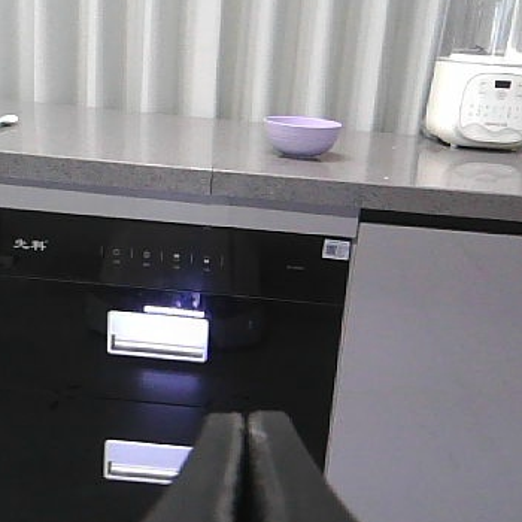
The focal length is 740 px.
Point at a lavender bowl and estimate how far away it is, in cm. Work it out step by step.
Position in the image: (306, 137)
Edge pixels: (269, 137), (336, 137)
Span in the image = 336 − 269 = 67 px
True span ≈ 11.6 cm
Distance = focal length × true span / span in the image = 740 × 11.6 / 67 = 128.1 cm
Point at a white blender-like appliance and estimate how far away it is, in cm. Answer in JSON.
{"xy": [485, 81], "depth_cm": 144.4}
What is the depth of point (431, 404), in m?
1.206
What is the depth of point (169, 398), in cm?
123.0
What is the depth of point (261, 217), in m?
1.124
